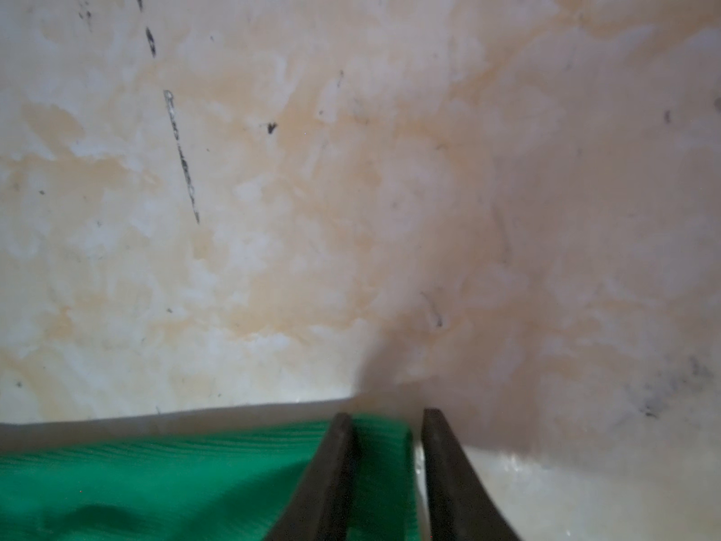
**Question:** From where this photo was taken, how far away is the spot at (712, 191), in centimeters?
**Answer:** Roughly 6.9 cm from the viewpoint.

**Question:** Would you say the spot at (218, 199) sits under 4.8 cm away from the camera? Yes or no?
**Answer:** no

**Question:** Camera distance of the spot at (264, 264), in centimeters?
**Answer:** Roughly 10.6 cm from the viewpoint.

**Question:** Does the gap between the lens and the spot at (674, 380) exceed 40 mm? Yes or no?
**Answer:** yes

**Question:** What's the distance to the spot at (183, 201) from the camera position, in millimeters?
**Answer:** The spot at (183, 201) sits about 111 mm away.

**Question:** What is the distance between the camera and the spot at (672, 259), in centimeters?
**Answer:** The depth is 7.3 cm.

